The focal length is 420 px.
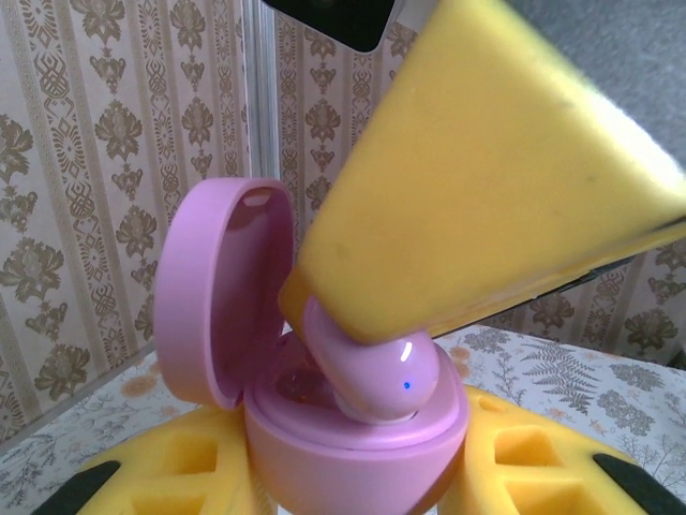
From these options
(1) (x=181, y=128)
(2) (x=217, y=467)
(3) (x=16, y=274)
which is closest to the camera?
(2) (x=217, y=467)

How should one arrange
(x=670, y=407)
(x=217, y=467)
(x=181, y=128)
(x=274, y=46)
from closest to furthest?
1. (x=217, y=467)
2. (x=670, y=407)
3. (x=181, y=128)
4. (x=274, y=46)

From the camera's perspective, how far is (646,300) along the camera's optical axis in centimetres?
62.0

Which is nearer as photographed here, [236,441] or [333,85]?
[236,441]

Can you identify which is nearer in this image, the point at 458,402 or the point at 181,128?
the point at 458,402

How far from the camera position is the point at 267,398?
0.232 ft

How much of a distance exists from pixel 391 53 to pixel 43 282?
0.568 meters

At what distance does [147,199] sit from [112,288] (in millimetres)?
130

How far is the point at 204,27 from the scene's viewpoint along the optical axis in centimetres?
61.6

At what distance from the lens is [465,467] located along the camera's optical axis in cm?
6.7

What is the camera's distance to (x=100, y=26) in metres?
0.476

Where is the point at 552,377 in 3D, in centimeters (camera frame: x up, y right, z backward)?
(-16.0, 27.7, -55.7)

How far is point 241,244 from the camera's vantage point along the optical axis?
0.276 feet

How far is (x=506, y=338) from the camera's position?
2.094ft

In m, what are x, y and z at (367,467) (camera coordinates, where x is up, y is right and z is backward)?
(-0.031, 0.003, -0.062)

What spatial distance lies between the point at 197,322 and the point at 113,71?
564 mm

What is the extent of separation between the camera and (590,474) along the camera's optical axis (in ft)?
0.207

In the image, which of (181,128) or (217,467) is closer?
(217,467)

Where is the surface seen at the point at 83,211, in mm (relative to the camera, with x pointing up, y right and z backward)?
(56, -317, -498)

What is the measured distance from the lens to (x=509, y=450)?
0.076 metres

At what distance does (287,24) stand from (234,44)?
0.096m

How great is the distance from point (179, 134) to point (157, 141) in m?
0.043

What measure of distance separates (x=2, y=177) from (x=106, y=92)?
0.511 feet
